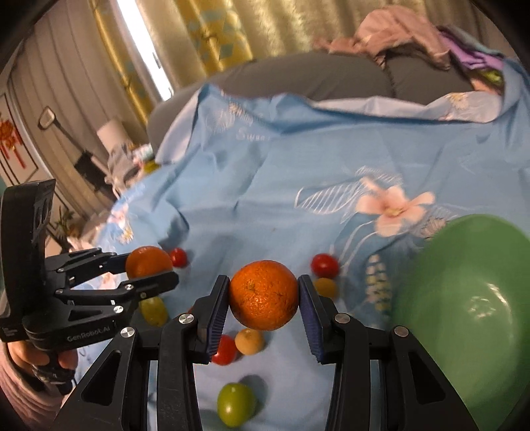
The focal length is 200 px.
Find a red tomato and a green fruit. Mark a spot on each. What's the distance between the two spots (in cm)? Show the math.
Red tomato: at (324, 265), depth ≈ 19.0 cm
Green fruit: at (236, 400), depth ≈ 11.8 cm
Gap across the image ≈ 12.9 cm
Depth gap = 19.0 − 11.8 = 7.2 cm
Total distance = √(gap across the image² + depth gap²) = √(12.9² + 7.2²) = 14.8 cm
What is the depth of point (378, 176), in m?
0.26
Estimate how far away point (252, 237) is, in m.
0.27
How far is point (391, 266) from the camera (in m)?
0.16
